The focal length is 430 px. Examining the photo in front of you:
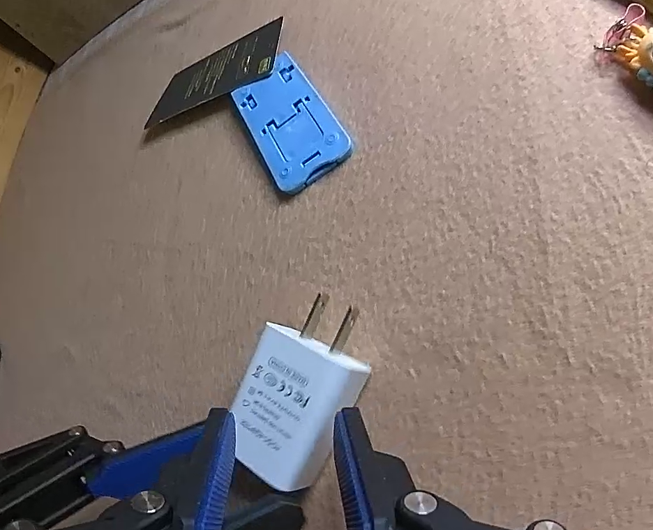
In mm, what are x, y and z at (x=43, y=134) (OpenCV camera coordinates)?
(-291, -147, 367)

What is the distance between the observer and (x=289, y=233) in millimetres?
175

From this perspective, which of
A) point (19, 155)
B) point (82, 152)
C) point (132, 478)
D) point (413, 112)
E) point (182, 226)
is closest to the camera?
point (132, 478)

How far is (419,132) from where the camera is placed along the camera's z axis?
0.160 metres

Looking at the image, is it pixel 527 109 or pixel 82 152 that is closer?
pixel 527 109

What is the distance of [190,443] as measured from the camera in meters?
0.138

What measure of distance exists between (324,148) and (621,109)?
12.1 cm

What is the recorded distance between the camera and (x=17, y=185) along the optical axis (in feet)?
1.202

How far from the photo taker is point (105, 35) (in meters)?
0.369

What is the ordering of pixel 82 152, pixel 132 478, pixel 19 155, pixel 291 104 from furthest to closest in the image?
pixel 19 155, pixel 82 152, pixel 291 104, pixel 132 478

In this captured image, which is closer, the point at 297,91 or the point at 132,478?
the point at 132,478

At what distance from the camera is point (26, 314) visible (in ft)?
0.916

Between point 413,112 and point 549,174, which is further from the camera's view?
point 413,112

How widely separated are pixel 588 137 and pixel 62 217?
1.089 feet

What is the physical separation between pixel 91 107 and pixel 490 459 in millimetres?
378

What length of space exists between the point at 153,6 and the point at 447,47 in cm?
30.7

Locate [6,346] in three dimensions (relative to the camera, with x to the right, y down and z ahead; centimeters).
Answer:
(-27.1, 6.4, 28.7)

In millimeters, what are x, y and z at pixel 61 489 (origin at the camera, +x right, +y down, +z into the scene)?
(-94, 79, 117)

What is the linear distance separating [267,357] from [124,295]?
0.124 meters

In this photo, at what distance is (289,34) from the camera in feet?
0.703

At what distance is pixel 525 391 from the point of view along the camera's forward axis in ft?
0.385

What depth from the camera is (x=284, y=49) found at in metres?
0.212

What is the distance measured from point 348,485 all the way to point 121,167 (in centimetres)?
24.8
